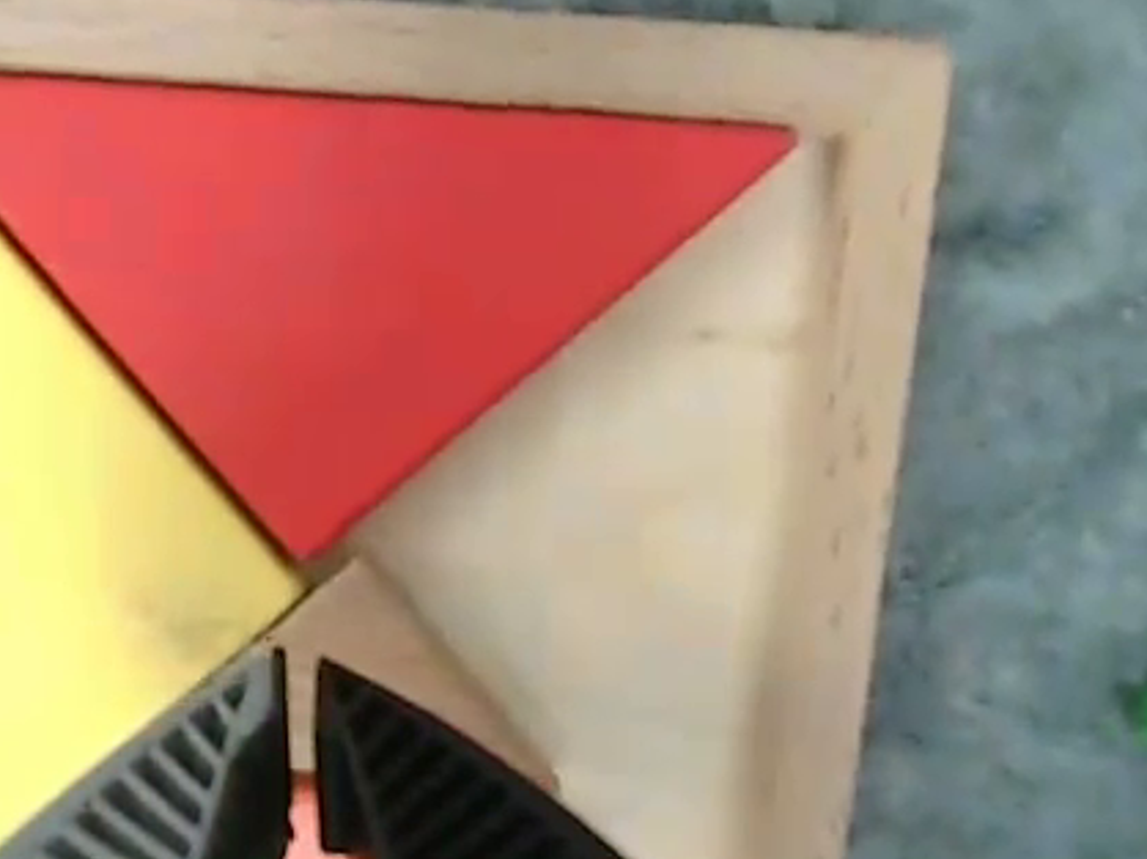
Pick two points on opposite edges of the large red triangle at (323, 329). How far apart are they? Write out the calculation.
Physical size ≈ 4.9 cm
Endpoints: (308, 558), (339, 95)
Size in pixels = sqrt((339 - 308)^2 + (558 - 95)^2) = 464 px
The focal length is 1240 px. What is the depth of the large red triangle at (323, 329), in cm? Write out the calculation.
Distance from the camera = focal length * physical size / size in pixels = 1240 * 4.9 / 464 = 13.1 cm
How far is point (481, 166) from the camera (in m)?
0.131
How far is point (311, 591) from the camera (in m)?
0.139
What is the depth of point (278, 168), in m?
0.131
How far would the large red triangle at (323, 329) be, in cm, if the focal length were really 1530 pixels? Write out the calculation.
Distance from the camera = focal length * physical size / size in pixels = 1530 * 4.9 / 464 = 16.2 cm
